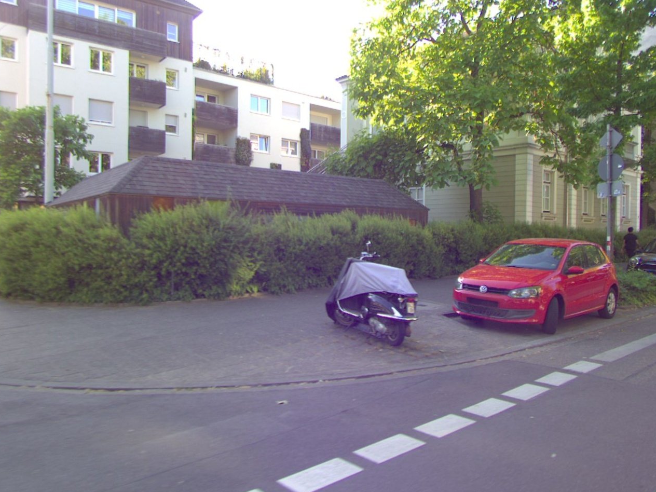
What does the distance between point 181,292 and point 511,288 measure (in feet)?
18.9

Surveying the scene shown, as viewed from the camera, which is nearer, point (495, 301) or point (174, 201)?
point (495, 301)

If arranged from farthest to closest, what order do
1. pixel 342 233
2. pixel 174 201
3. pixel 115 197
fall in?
pixel 342 233, pixel 174 201, pixel 115 197

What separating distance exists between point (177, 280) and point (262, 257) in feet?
5.76

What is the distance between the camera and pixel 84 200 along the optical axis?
470 inches

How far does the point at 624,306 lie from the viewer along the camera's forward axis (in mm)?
11001

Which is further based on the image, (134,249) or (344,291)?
(134,249)

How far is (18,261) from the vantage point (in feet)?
31.8

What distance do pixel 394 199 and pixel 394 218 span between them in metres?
2.22

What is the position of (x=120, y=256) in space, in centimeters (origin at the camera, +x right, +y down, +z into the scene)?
(-382, 18, 928)

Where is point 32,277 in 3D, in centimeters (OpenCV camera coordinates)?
(-562, 58, 954)

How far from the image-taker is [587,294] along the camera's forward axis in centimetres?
911

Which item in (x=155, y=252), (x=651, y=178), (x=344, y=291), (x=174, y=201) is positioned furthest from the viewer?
(x=651, y=178)

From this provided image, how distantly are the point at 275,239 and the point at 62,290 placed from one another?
423 centimetres

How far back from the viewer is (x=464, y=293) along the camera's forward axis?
858 centimetres

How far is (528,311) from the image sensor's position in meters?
8.07

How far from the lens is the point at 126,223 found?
10122 millimetres

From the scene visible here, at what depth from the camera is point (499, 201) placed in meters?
22.7

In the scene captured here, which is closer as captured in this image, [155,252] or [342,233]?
[155,252]

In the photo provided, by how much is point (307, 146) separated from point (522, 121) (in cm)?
2243

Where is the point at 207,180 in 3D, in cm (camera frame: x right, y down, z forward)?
(-282, -146, 1181)

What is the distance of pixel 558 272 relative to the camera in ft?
27.8

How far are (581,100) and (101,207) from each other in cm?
1099
